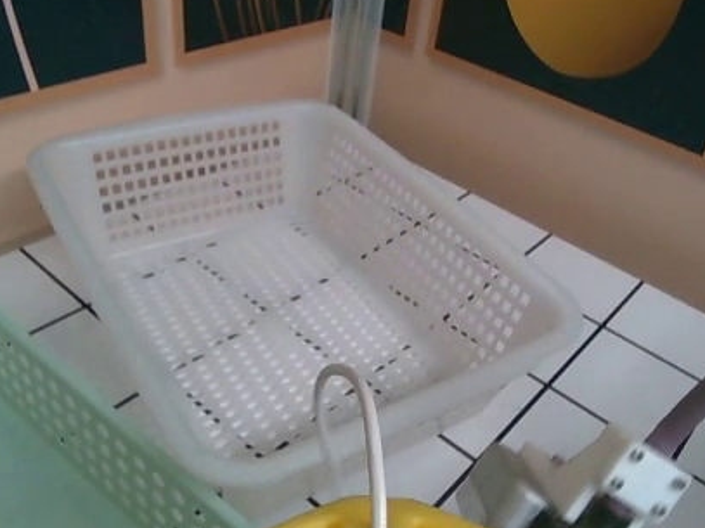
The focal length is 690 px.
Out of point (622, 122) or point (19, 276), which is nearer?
point (19, 276)

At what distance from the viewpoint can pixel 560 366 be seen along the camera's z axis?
53.7cm

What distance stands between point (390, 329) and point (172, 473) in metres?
0.248

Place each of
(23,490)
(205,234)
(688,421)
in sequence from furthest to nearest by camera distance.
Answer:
1. (205,234)
2. (23,490)
3. (688,421)

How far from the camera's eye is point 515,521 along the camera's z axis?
18.4 centimetres

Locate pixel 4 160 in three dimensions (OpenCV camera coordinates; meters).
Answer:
(-0.289, -0.086, 0.575)

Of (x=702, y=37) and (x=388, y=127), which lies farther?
(x=388, y=127)

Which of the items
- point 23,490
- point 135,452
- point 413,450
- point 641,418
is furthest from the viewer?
point 641,418

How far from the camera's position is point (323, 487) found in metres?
0.416

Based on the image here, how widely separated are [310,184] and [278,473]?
369mm

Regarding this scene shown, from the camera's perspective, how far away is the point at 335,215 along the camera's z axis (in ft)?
2.035

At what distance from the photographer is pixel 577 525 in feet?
0.580

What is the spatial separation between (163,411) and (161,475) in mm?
35

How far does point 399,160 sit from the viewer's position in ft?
1.817

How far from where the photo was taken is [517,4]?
0.686 metres

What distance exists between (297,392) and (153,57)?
1.159ft

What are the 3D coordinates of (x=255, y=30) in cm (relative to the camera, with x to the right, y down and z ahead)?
(-10.0, -24.2, 71.8)

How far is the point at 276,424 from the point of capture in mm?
456

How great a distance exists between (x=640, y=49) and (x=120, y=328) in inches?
20.37

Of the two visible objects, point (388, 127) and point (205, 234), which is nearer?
point (205, 234)

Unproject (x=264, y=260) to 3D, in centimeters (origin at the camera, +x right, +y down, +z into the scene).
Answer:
(-7.6, -0.3, 59.6)

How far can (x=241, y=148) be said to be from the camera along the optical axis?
1.977 feet

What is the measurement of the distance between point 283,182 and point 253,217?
4.2 centimetres
